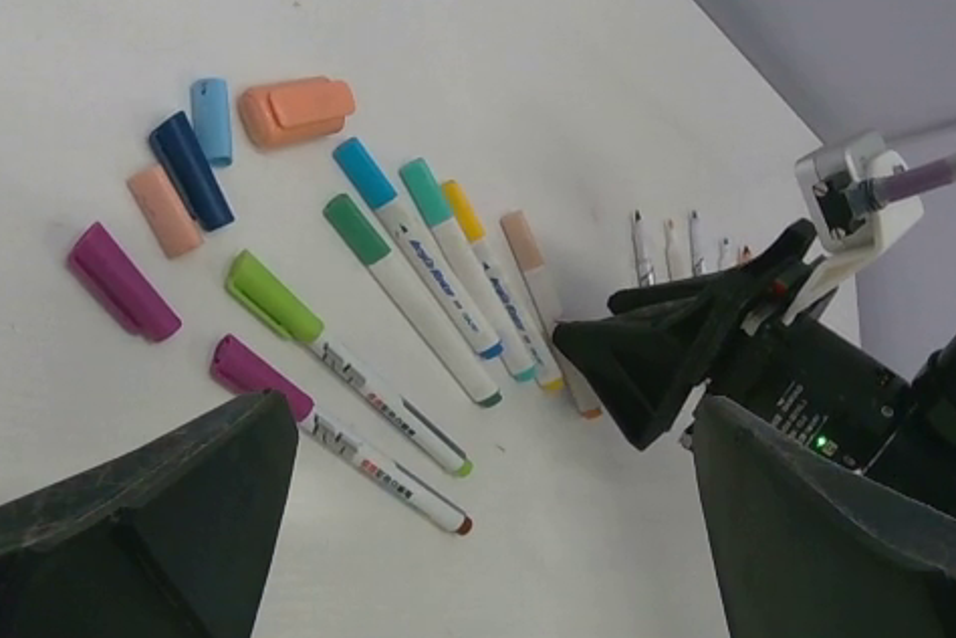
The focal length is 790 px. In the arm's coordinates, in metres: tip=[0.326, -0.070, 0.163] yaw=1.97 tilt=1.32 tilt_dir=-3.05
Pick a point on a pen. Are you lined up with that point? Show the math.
Pen: pixel (234, 364)
Where the gripper would land if lowered straight down: (121, 456)
Offset right in the picture ≈ 0.030 m
Offset up in the picture ≈ 0.034 m
Picture right, in the arm's axes = (cos(yaw), sin(yaw)) = (cos(1.97), sin(1.97)) = (-0.389, 0.921)
Picture up, in the arm's axes = (-sin(yaw), cos(yaw)) = (-0.921, -0.389)
Move = offset right × picture right + offset up × picture up = 0.030 × (-0.389, 0.921) + 0.034 × (-0.921, -0.389) = (-0.043, 0.014) m
Goal = tip + move = (0.326, -0.070) + (-0.043, 0.014) = (0.283, -0.056) m
Distance to move = √((-0.043)² + 0.014²) = 0.045 m
Lined up (within 0.02 m)? 0.045 ≥ 0.02, so no
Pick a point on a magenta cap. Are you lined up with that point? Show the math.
Magenta cap: pixel (99, 263)
Where the gripper would land if lowered straight down: (121, 456)
Offset right in the picture ≈ -0.020 m
Offset up in the picture ≈ 0.056 m
Picture right, in the arm's axes = (cos(yaw), sin(yaw)) = (cos(1.97), sin(1.97)) = (-0.389, 0.921)
Picture up, in the arm's axes = (-sin(yaw), cos(yaw)) = (-0.921, -0.389)
Move = offset right × picture right + offset up × picture up = -0.020 × (-0.389, 0.921) + 0.056 × (-0.921, -0.389) = (-0.044, -0.040) m
Goal = tip + move = (0.326, -0.070) + (-0.044, -0.040) = (0.282, -0.110) m
Distance to move = √((-0.044)² + (-0.040)²) = 0.059 m
Lined up (within 0.02 m)? 0.059 ≥ 0.02, so no
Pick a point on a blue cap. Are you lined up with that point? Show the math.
Blue cap: pixel (351, 156)
Where the gripper would land if lowered straight down: (121, 456)
Offset right in the picture ≈ 0.073 m
Offset up in the picture ≈ 0.131 m
Picture right, in the arm's axes = (cos(yaw), sin(yaw)) = (cos(1.97), sin(1.97)) = (-0.389, 0.921)
Picture up, in the arm's axes = (-sin(yaw), cos(yaw)) = (-0.921, -0.389)
Move = offset right × picture right + offset up × picture up = 0.073 × (-0.389, 0.921) + 0.131 × (-0.921, -0.389) = (-0.149, 0.016) m
Goal = tip + move = (0.326, -0.070) + (-0.149, 0.016) = (0.177, -0.054) m
Distance to move = √((-0.149)² + 0.016²) = 0.150 m
Lined up (within 0.02 m)? 0.150 ≥ 0.02, so no
